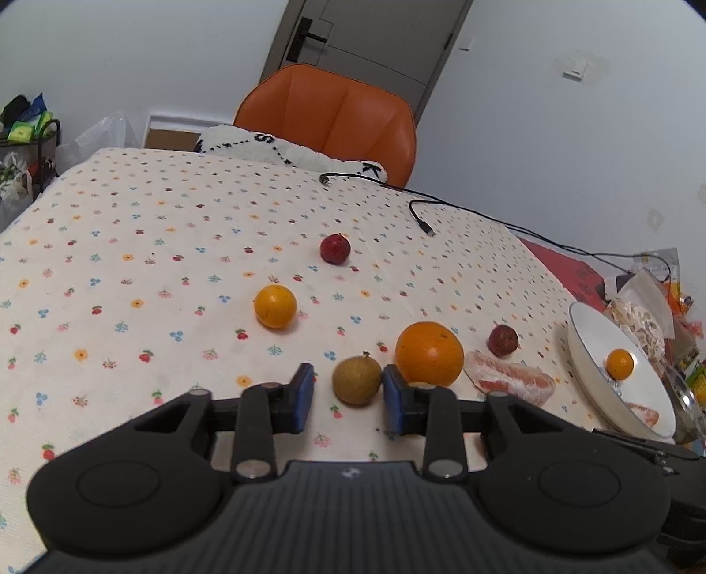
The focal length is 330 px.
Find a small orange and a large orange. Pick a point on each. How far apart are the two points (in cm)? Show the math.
Small orange: pixel (276, 303), depth ≈ 18.2 cm
Large orange: pixel (427, 351), depth ≈ 17.4 cm
Gap in the image plane ≈ 8.8 cm
Depth gap = 18.2 - 17.4 = 0.8 cm
Straight-line distance = √(gap in the image plane² + depth gap²) = √(8.8² + 0.8²) = 8.8 cm
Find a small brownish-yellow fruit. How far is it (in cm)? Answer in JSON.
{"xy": [356, 377], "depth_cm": 15.8}
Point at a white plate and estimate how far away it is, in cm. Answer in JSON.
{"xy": [594, 335], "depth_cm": 33.5}
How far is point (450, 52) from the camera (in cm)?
138.1
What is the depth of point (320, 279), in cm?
24.8
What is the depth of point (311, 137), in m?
0.81
